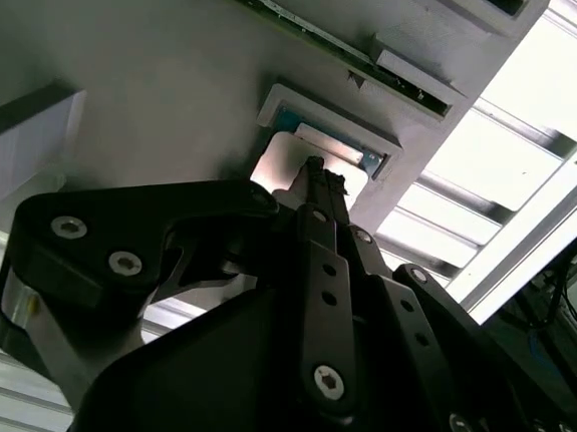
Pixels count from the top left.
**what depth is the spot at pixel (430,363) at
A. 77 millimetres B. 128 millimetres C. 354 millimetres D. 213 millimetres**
A

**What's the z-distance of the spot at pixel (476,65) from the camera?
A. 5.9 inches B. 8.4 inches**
A

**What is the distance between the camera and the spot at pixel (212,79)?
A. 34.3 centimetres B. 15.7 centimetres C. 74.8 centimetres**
B

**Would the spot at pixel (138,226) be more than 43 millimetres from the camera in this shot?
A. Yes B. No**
A

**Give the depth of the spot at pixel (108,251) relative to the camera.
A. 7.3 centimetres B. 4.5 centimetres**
A

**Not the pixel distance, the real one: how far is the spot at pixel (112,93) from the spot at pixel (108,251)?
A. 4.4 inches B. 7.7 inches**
A

